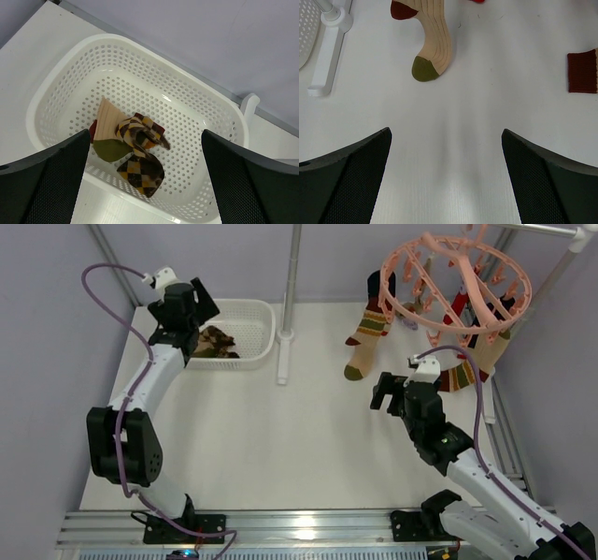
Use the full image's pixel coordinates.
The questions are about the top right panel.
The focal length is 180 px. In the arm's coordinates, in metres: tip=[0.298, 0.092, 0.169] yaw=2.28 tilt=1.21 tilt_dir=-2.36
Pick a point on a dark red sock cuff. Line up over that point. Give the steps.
Dark red sock cuff: at (582, 70)
Spot straight below the gripper: (464, 154)
Gap right in the picture ≈ 0.198 m
Gap up in the picture ≈ 0.132 m
Picture right, in the arm's axes = (cos(yaw), sin(yaw)) = (cos(2.28), sin(2.28)) = (-0.651, 0.759)
Picture up, in the arm's axes = (-sin(yaw), cos(yaw)) = (-0.759, -0.651)
Move = gap right · picture right + gap up · picture up = 0.198 · (-0.651, 0.759) + 0.132 · (-0.759, -0.651) = (-0.229, 0.064) m
Goal = tip + move = (0.298, 0.092) + (-0.229, 0.064) = (0.069, 0.156) m
Length of the move = √((-0.229)² + 0.064²) = 0.238 m
Lined up to begin with (within 0.02 m)? 0.238 ≥ 0.02, so no
